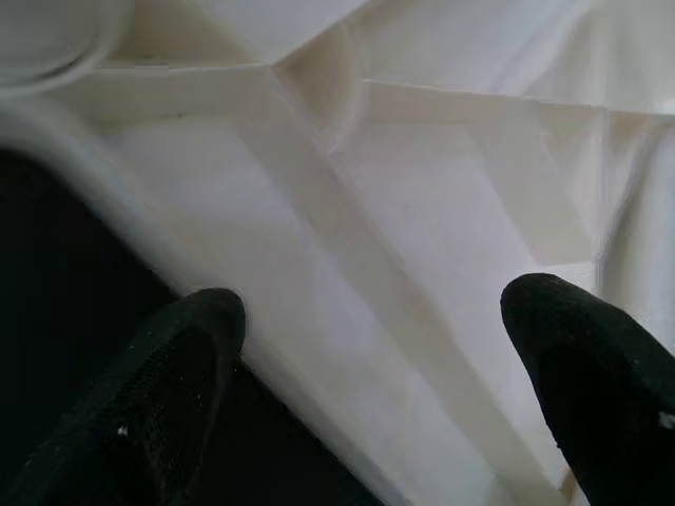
(1) The spot at pixel column 215, row 119 or the spot at pixel column 167, row 377, which one's closer?
Solution: the spot at pixel column 167, row 377
(2) I want to know how far the spot at pixel column 302, row 227 is from the spot at pixel column 217, row 392. Answer in cm.
Solution: roughly 6.4 centimetres
(3) Guess how far the spot at pixel column 302, row 227 is from the lens. Answer in cm.
Solution: roughly 13.9 centimetres
(4) Tell me the distance from the viewpoint to the spot at pixel column 129, row 368. Answer in cm.
Solution: roughly 6.5 centimetres
(5) How far is the spot at pixel column 490, row 216 from me, looking through this camera in cm?
Solution: roughly 17.9 centimetres
(6) Find the real distance, not the image one, between the spot at pixel column 215, row 119 and the spot at pixel column 167, row 377. Answer in cm.
Solution: roughly 7.6 centimetres
(7) Checking: how far is the spot at pixel column 220, row 371 from my camera right now in cm?
Solution: roughly 8.9 centimetres
(8) How far is the spot at pixel column 220, row 371 located from the spot at pixel column 490, row 216 in cm?
Solution: roughly 13.3 centimetres
